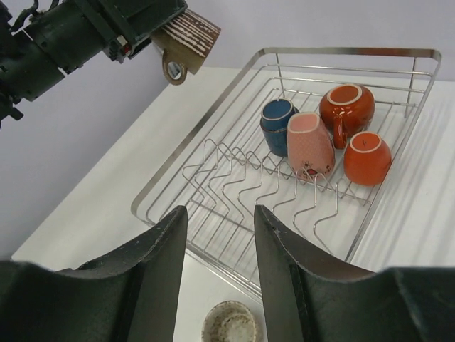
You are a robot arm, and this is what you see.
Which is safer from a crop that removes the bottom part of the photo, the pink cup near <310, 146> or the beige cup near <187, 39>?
the beige cup
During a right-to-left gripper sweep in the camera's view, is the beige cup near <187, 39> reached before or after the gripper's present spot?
after
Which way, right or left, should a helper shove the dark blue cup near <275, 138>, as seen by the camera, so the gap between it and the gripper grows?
right
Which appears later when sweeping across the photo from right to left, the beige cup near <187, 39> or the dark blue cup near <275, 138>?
the beige cup
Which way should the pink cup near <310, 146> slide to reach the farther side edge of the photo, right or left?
left
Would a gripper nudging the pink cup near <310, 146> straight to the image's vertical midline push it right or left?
left
